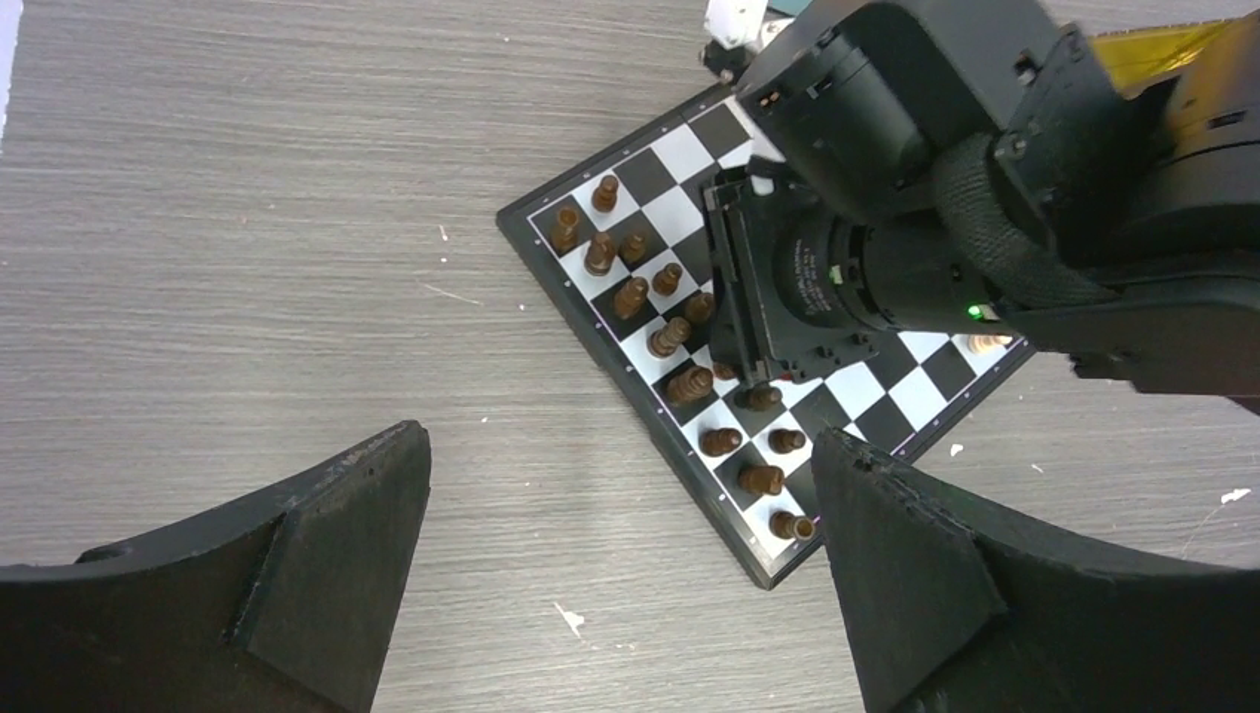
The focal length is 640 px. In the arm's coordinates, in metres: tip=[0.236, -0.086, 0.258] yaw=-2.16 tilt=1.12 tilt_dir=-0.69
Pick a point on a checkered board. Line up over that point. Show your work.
Checkered board: at (899, 397)
Going straight down, the gripper lands at: (541, 484)
Gap right in the image ≈ 0.229 m
Gap up in the image ≈ 0.057 m
Image right, in the arm's axes = (cos(yaw), sin(yaw)) = (cos(-2.16), sin(-2.16)) = (-0.556, -0.831)
Image up, in the arm's axes = (-sin(yaw), cos(yaw)) = (0.831, -0.556)
Move = gap right * image right + gap up * image up = 0.229 * (-0.556, -0.831) + 0.057 * (0.831, -0.556) = (-0.080, -0.222) m
New position = tip + move = (0.236, -0.086) + (-0.080, -0.222) = (0.156, -0.308) m
Distance to move = sqrt((-0.080)^2 + (-0.222)^2) = 0.236 m
Lined up before moving (within 0.02 m)? 0.236 >= 0.02, so no
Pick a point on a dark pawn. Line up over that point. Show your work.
Dark pawn: at (601, 251)
Going straight down, the gripper lands at: (541, 484)
Gap right in the image ≈ 0.026 m
Gap up in the image ≈ 0.128 m
Image right, in the arm's axes = (cos(yaw), sin(yaw)) = (cos(-2.16), sin(-2.16)) = (-0.556, -0.831)
Image up, in the arm's axes = (-sin(yaw), cos(yaw)) = (0.831, -0.556)
Move = gap right * image right + gap up * image up = 0.026 * (-0.556, -0.831) + 0.128 * (0.831, -0.556) = (0.092, -0.093) m
New position = tip + move = (0.236, -0.086) + (0.092, -0.093) = (0.328, -0.179) m
Distance to move = sqrt(0.092^2 + (-0.093)^2) = 0.131 m
Lined up before moving (within 0.02 m)? 0.131 >= 0.02, so no
